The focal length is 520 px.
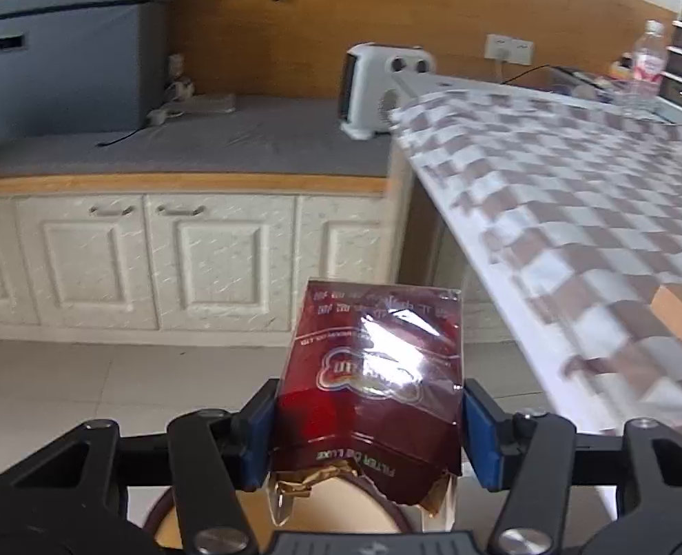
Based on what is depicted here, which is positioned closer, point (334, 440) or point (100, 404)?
point (334, 440)

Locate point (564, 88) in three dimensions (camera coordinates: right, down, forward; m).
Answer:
(0.718, -0.614, 1.474)

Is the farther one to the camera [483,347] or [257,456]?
[483,347]

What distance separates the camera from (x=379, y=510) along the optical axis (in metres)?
0.446

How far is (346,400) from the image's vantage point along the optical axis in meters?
0.131

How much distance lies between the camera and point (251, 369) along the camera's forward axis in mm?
1289

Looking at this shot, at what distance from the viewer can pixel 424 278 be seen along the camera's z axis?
1232 mm

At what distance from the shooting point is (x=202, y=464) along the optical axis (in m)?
0.084

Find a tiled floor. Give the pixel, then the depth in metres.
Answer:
(63, 389), 1.143 metres

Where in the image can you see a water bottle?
(645, 57)

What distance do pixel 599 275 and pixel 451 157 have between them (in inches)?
11.28

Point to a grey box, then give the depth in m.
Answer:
(35,64), 1.048 m

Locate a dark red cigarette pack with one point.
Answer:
[374, 376]

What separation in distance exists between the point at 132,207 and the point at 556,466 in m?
1.155

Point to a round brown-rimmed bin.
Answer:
(345, 509)

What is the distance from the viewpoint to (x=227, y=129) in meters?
1.237

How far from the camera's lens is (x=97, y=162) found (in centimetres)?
103.8

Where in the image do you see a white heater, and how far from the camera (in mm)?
[381,94], 1197 mm

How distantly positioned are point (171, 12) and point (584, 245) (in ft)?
4.663

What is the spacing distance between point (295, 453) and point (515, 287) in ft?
1.085

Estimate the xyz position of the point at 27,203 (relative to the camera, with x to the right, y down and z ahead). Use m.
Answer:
(-0.746, -0.172, 1.047)

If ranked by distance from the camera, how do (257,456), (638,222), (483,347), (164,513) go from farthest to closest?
(483,347)
(638,222)
(164,513)
(257,456)

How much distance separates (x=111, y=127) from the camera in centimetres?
117.2
